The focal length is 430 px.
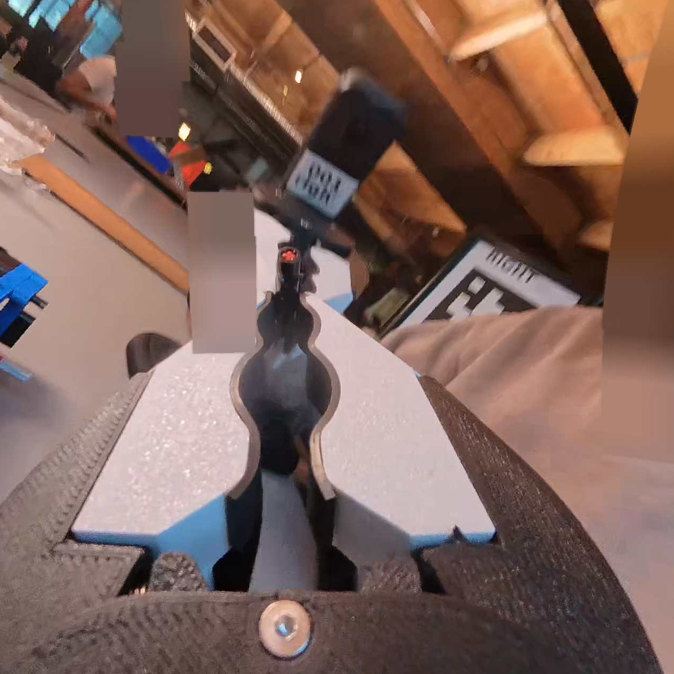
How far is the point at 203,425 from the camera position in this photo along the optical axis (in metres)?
0.08

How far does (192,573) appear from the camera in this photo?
0.185 ft

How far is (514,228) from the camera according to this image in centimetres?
486.7

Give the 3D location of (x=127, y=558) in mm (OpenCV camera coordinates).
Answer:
(-30, 32, 58)

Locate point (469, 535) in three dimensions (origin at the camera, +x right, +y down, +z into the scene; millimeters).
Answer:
(19, 30, 67)

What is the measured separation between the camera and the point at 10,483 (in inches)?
6.53

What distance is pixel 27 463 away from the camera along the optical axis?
180 mm

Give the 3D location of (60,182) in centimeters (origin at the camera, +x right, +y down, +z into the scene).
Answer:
(-38.6, -21.2, 55.0)

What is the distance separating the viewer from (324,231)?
0.26 meters

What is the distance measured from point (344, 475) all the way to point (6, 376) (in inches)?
8.98

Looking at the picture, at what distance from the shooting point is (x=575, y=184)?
4.60m

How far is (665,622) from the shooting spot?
0.644 ft

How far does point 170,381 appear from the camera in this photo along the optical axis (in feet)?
0.29
